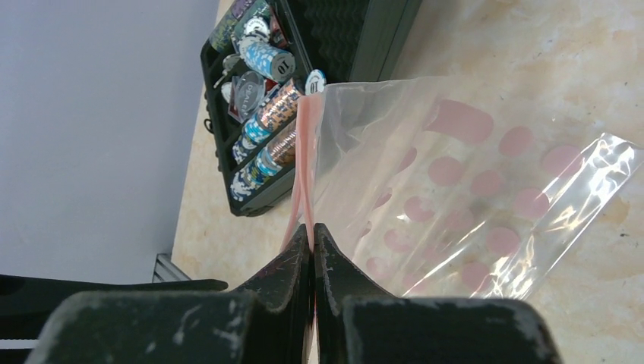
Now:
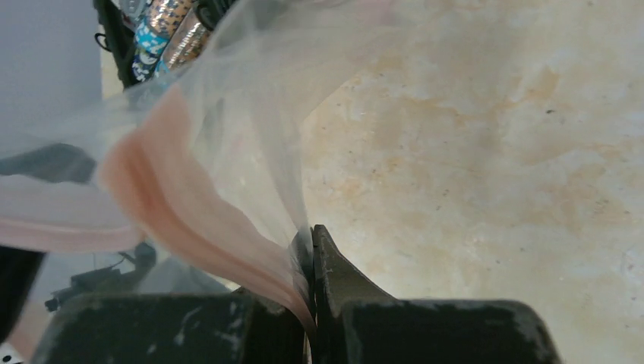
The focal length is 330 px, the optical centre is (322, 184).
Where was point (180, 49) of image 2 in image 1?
[285, 142]
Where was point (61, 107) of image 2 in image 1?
[152, 170]
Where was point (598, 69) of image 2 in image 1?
out of view
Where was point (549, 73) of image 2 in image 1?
[620, 202]
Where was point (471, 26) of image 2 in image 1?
[545, 155]
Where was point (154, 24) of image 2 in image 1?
[263, 120]
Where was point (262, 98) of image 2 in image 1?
[348, 189]
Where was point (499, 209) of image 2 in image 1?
[576, 317]
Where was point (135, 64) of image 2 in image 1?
[236, 147]
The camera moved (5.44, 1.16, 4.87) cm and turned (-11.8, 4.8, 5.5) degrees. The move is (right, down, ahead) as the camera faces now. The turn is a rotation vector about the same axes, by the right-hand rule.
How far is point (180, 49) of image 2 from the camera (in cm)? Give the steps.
In image 1: (285, 142)
Lens distortion: small
Corrected for the turn = (285, 142) rotated by (11.8, -4.8, -5.5) degrees = (247, 74)
Shift in x = 247 - 180 = 67 px
Pixels from centre = 247 - 322 = -75 px
Depth = (focal length * move right - pixels from centre * move ahead) / shift = (330 * 5.44 - (-75) * 4.87) / 67 = (1795.2 - (-365.25)) / 67 = 2160.45 / 67 = 32.2 cm
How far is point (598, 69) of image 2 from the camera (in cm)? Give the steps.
In image 1: out of view, so can't triangulate
Depth by eye: about 18.6 cm
